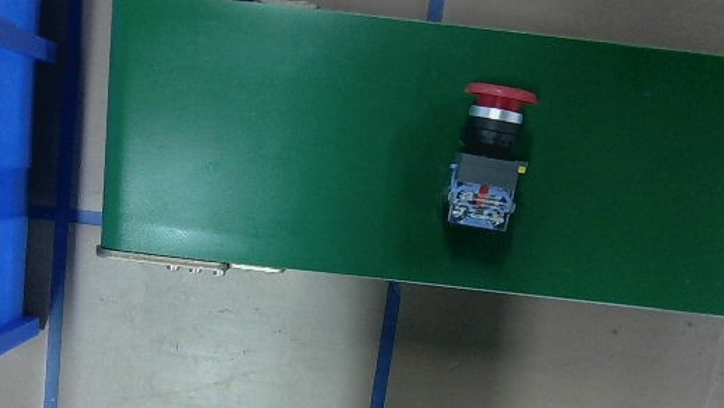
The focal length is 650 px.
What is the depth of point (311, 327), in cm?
46.7
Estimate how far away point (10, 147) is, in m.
0.415
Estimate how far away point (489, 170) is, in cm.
36.5
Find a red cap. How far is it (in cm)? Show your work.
Position in the image: (507, 98)
Edge pixels: (466, 91), (535, 103)
Apparent size = sqrt((535 - 466)^2 + (103 - 91)^2) = 70 px
Actual size: about 4.0 cm
Depth = focal length * actual size / apparent size = 650 * 4.0 / 70 = 37.1 cm
